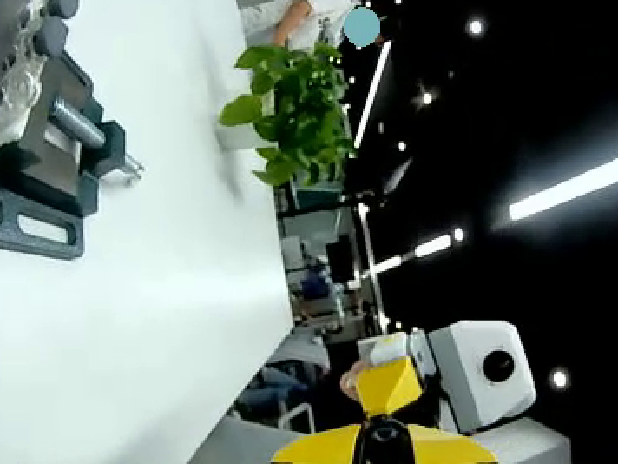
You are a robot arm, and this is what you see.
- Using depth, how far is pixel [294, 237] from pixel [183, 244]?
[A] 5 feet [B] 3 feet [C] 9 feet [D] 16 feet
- [D]
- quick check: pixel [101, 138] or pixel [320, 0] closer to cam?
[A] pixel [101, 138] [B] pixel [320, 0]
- [A]
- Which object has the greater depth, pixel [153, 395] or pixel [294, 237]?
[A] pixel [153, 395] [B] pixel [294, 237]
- [B]
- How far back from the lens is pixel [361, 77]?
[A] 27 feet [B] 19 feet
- [B]
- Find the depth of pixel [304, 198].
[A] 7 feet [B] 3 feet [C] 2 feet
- [A]
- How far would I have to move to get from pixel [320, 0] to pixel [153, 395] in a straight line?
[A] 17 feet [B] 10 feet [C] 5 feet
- [C]
